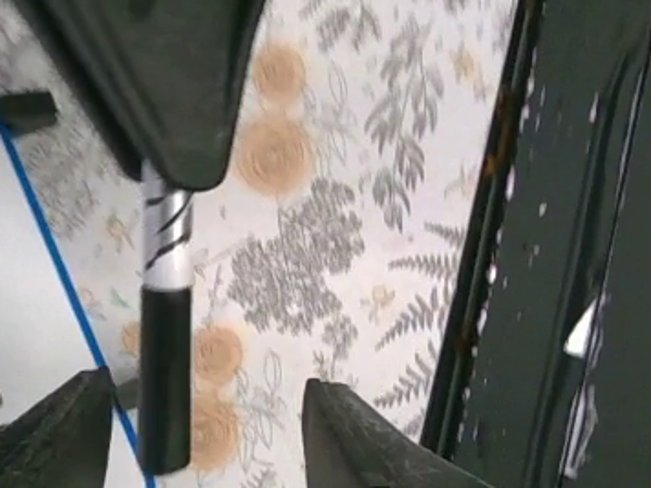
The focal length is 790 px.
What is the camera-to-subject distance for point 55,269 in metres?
0.356

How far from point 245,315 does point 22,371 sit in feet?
0.398

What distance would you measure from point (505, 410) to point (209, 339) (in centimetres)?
16.2

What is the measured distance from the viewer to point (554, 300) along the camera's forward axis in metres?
0.436

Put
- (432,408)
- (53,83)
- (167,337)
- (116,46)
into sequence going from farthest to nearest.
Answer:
1. (432,408)
2. (53,83)
3. (167,337)
4. (116,46)

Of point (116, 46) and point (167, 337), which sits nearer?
point (116, 46)

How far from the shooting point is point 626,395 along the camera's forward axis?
0.440 meters

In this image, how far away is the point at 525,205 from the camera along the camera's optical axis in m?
0.435

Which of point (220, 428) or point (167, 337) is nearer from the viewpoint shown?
point (167, 337)

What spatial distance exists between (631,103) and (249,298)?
22.8cm

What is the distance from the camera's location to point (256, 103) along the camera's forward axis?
16.07 inches

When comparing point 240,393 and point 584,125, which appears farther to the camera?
point 584,125

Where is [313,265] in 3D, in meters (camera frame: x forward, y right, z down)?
(0.411, -0.008, 0.012)

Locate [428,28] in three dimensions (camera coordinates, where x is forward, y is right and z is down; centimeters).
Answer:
(42.9, 5.1, -11.1)

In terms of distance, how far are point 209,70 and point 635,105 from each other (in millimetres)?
356

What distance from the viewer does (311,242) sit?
0.412m

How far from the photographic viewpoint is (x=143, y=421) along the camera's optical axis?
16.3cm

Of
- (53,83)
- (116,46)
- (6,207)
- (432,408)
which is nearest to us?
(116,46)

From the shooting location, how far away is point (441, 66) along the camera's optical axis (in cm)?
42.9

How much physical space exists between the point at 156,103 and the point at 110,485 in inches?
9.81

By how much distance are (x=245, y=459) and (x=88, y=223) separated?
14.6 cm

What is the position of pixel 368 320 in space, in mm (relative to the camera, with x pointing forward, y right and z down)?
(416, 21, 41)

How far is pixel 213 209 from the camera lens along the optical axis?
401 mm
